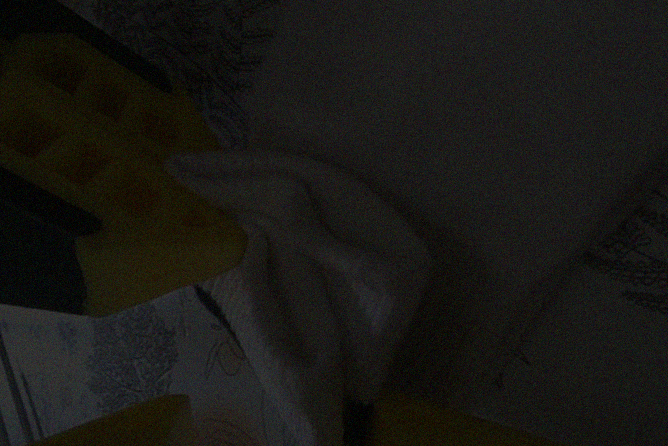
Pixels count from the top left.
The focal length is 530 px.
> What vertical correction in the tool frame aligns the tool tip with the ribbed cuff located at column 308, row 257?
The ribbed cuff located at column 308, row 257 is 19 mm up.
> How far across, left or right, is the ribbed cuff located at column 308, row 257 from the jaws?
6 mm to the right, more or less.
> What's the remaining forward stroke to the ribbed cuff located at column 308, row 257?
About 24 mm.
